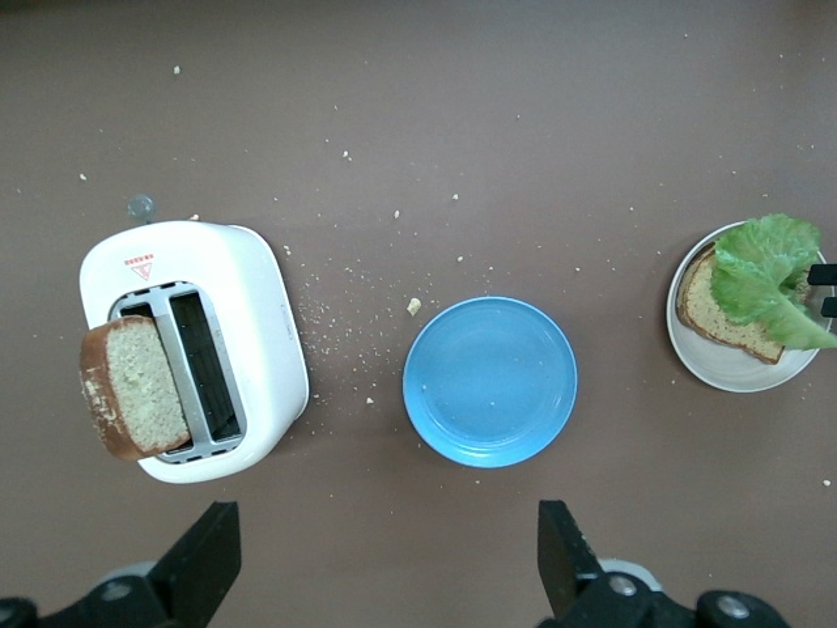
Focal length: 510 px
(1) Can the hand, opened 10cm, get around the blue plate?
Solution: no
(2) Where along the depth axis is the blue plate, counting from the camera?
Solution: 58.8cm
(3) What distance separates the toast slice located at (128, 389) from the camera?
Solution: 35.8cm
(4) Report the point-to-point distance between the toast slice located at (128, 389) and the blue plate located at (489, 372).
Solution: 36.8cm
